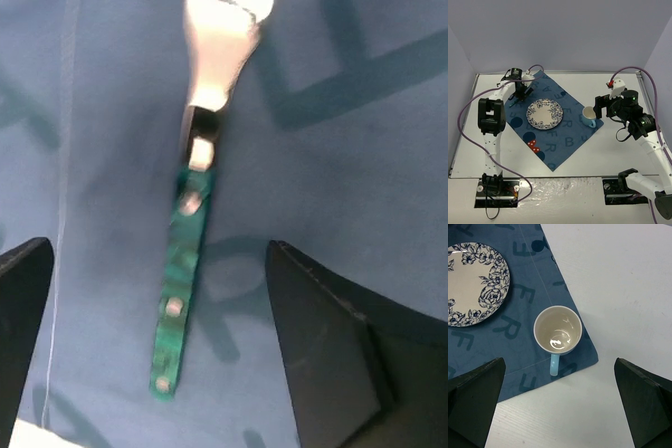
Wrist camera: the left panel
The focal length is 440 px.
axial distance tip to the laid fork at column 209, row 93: 0.028 m
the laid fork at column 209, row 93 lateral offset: right by 0.016 m
